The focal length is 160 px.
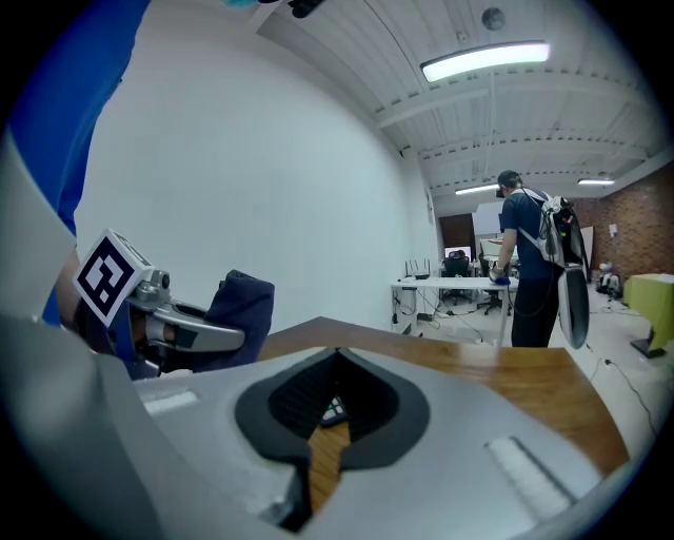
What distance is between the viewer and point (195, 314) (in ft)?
0.549

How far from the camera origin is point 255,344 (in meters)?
0.169

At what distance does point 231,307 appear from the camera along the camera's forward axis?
0.526ft

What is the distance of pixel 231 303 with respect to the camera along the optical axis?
0.161 metres

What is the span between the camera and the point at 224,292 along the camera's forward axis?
16.1 cm

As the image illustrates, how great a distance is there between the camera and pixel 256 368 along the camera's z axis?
7.3 centimetres

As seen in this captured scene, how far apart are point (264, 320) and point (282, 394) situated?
0.140 m

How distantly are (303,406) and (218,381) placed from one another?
0.156 ft

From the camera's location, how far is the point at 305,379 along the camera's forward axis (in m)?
0.076

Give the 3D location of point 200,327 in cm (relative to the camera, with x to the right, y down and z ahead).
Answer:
(-13.9, 6.0, 12.7)

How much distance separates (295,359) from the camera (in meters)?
0.088

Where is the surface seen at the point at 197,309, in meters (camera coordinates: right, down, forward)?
(-0.188, 0.055, 0.171)

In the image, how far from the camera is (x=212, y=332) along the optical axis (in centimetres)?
13.5

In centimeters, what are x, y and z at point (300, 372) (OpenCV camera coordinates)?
(-1.9, 5.5, 7.5)
